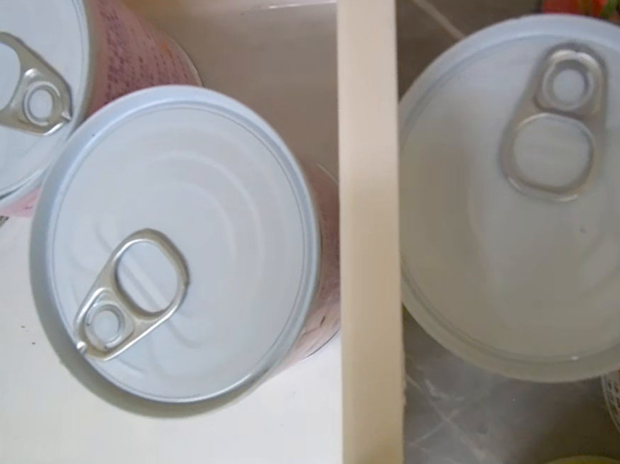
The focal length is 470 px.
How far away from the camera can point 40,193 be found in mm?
130

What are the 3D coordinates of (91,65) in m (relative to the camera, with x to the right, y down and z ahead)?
(-0.054, -0.039, 0.131)

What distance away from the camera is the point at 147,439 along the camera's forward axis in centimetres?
18.6

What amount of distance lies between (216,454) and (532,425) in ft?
0.370

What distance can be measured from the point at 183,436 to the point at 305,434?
47 millimetres

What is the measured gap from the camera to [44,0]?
0.133 meters

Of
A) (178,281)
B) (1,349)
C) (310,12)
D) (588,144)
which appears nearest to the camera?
(588,144)

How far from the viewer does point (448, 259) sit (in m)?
0.104

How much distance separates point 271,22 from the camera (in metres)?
0.182

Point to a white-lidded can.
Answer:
[566, 193]

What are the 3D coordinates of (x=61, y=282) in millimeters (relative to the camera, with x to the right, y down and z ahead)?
(-62, 13, 129)

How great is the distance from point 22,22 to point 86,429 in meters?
0.136

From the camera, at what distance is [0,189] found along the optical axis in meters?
0.135

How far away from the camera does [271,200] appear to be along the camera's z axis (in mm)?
112

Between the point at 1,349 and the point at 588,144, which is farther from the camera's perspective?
the point at 1,349

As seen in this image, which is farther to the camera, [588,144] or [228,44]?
[228,44]

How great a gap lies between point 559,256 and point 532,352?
20mm

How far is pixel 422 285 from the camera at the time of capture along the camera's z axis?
4.12 inches

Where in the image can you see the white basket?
(367, 193)
